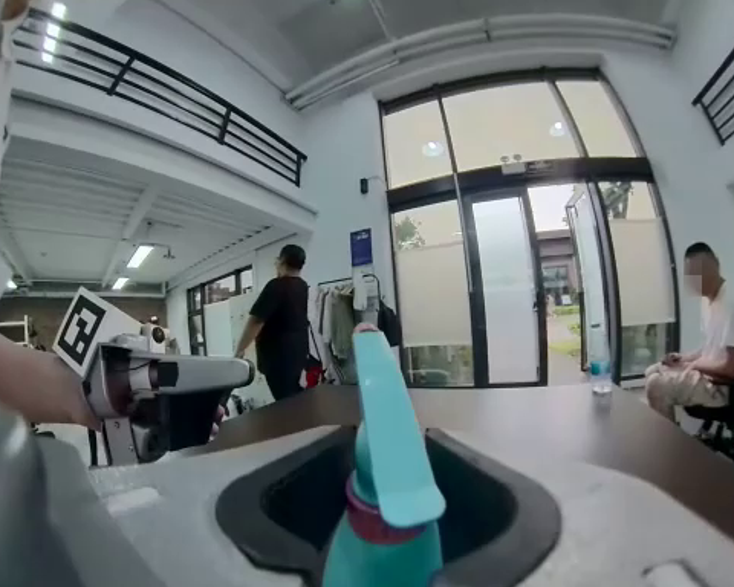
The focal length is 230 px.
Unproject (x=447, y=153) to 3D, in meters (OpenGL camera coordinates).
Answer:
(0.976, 1.803, -2.634)

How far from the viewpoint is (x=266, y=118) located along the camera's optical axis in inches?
108.70

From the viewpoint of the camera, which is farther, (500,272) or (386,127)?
(386,127)

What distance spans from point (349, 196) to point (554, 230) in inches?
101.89

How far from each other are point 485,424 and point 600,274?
8.792 feet

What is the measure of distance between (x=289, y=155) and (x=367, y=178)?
1253 mm

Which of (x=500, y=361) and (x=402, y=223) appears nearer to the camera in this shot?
(x=500, y=361)

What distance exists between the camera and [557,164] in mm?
1958

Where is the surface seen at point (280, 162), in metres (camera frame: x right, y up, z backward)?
(-1.181, 1.768, -2.899)

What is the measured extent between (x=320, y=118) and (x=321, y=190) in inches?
54.38

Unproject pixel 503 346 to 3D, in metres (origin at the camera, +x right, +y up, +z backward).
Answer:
(1.507, -0.568, -2.246)

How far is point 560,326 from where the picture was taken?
224.2 centimetres

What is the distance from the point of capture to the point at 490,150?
2.39 m

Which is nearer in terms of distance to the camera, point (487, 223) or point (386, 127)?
point (487, 223)

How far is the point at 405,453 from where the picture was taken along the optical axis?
0.07 meters

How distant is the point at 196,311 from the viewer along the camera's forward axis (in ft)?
15.71

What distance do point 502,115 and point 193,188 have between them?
11.611 ft

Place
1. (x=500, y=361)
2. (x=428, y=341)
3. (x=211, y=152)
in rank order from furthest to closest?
(x=428, y=341)
(x=500, y=361)
(x=211, y=152)

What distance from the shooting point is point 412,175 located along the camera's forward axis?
2.84m

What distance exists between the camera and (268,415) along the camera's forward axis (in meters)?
0.68

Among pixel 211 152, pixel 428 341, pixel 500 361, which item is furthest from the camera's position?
pixel 428 341

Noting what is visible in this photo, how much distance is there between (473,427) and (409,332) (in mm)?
2324

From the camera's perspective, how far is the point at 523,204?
220.3cm
